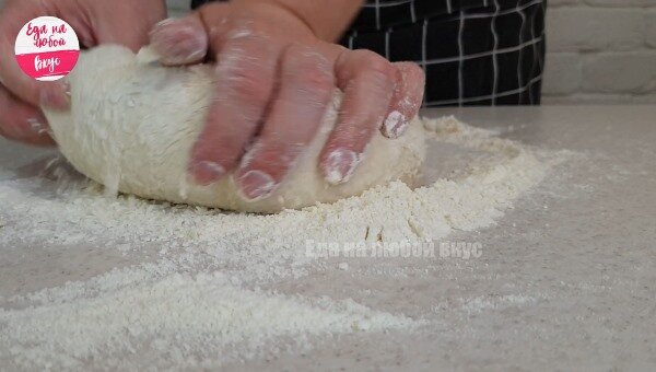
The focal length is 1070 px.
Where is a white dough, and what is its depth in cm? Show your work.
Pixel: (164, 131)
Endpoints: (46, 112), (410, 177)
Span in pixels = sqrt((410 - 46)^2 + (177 - 112)^2) = 370 px
True span: about 20.0 cm
Depth = focal length * true span / span in pixels = 1070 * 20.0 / 370 = 57.8 cm
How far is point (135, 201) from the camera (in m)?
0.595
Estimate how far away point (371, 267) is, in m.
0.500
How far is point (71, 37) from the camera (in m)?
0.656
